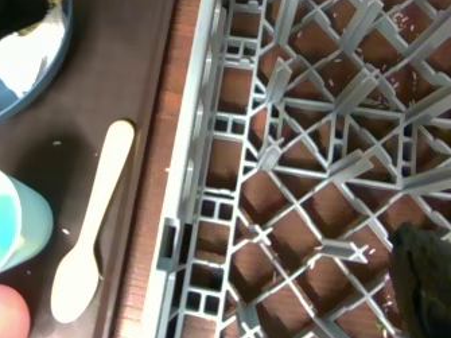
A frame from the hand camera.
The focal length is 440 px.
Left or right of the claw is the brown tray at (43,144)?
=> Should be left.
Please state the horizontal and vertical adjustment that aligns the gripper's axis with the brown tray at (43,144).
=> You'd move 108 mm left and 116 mm down.
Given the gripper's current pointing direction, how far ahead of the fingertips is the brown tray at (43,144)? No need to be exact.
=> Estimated 258 mm.
